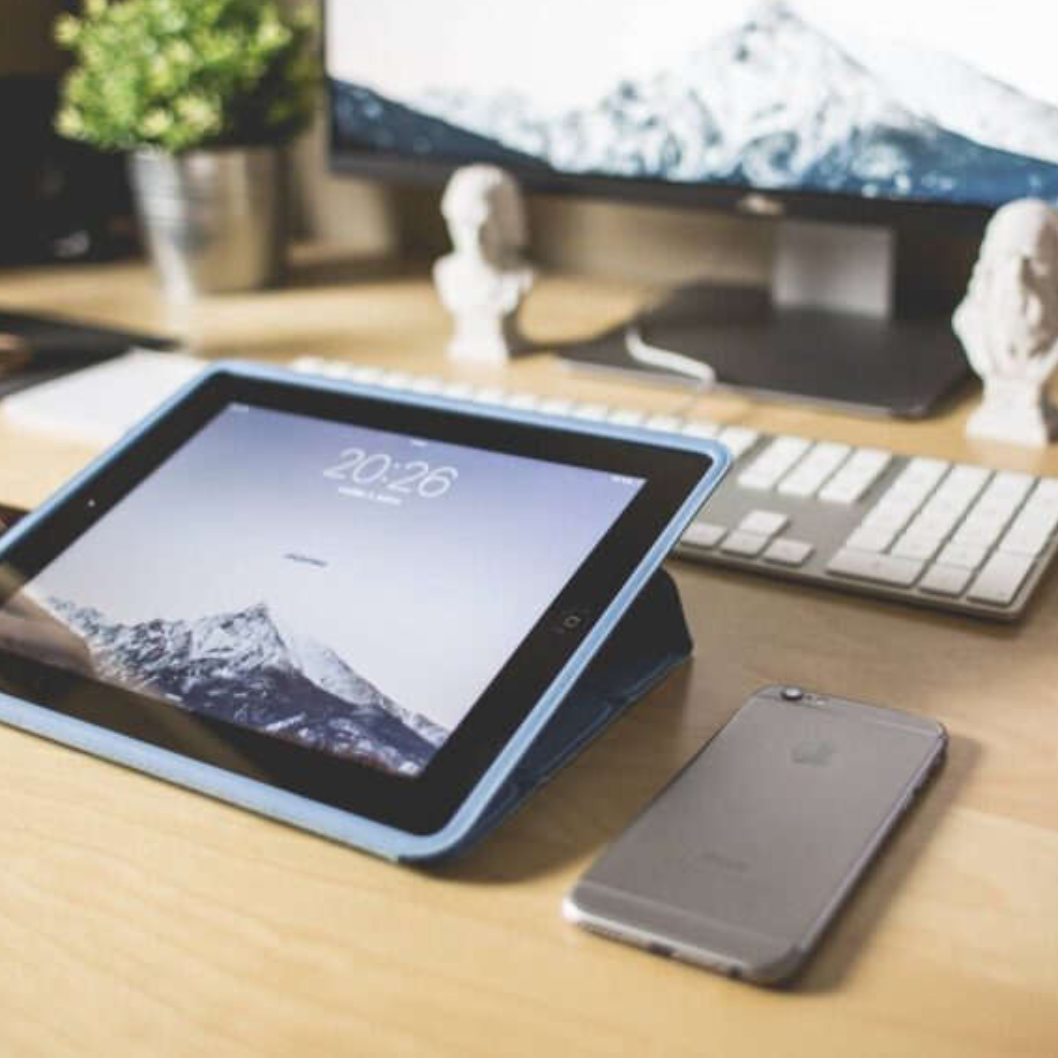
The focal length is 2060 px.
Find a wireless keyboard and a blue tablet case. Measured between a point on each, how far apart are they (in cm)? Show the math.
Wireless keyboard: pixel (832, 507), depth ≈ 89.0 cm
Blue tablet case: pixel (507, 776), depth ≈ 67.3 cm
Offset across the image ≈ 14.8 cm
Depth offset = 89.0 - 67.3 = 21.7 cm
Distance = √(offset across the image² + depth offset²) = √(14.8² + 21.7²) = 26.3 cm
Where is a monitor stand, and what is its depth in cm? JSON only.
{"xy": [808, 329], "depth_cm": 115.9}
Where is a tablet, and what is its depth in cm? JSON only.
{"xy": [313, 599], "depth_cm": 75.6}
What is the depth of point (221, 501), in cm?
80.4
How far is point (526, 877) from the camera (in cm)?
66.6
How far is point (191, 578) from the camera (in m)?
0.778
